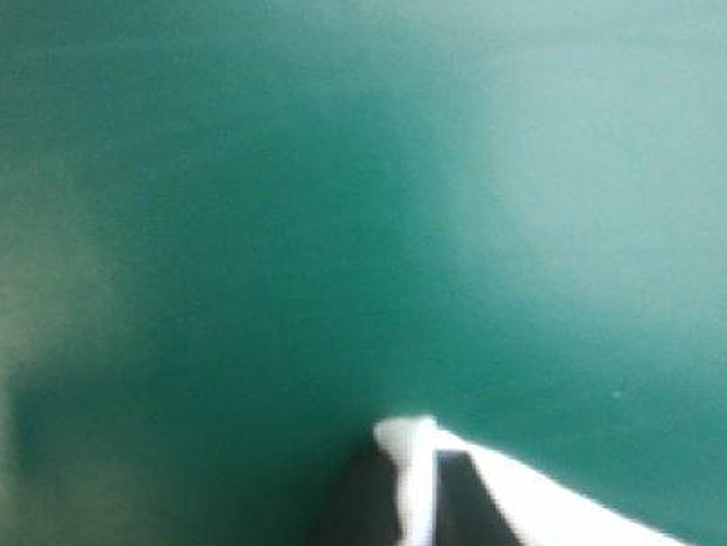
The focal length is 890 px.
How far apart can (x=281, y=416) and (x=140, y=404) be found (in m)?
0.018

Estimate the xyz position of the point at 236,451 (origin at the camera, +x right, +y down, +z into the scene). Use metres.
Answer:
(-0.017, 0.023, 0.117)

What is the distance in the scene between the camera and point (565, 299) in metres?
0.112

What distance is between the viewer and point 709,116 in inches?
4.21

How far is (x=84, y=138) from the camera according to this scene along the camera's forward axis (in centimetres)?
10.9

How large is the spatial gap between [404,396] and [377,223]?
0.023 meters

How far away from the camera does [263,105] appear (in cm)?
10.8

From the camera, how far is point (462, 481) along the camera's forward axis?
10.4cm

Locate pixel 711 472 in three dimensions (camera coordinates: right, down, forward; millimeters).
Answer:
(46, 27, 117)

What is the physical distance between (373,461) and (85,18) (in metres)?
0.063

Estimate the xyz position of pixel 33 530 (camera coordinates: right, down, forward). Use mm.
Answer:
(-43, 34, 120)

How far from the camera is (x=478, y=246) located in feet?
0.364

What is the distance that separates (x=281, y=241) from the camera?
4.39 inches

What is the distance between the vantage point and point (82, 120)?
4.28 inches

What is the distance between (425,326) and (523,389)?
15 mm

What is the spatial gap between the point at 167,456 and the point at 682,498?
0.224 ft

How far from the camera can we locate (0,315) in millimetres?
114

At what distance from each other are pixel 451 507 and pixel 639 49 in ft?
0.190
